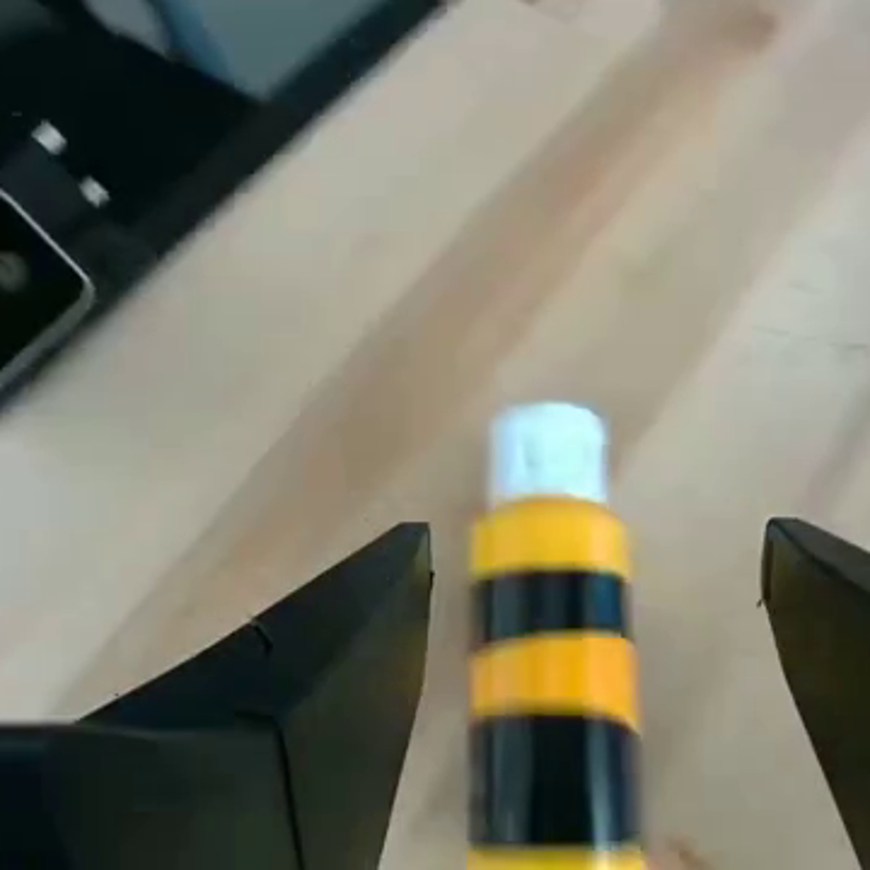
### Scrolling through this picture from its lower end, which of the yellow paint bottle at (x=552, y=665) or the white cap at (x=552, y=433) do you come across first?
the yellow paint bottle

### Scanning upward from the bottom edge of the image, which of the white cap at (x=552, y=433) or the yellow paint bottle at (x=552, y=665) do you hit last?
the white cap

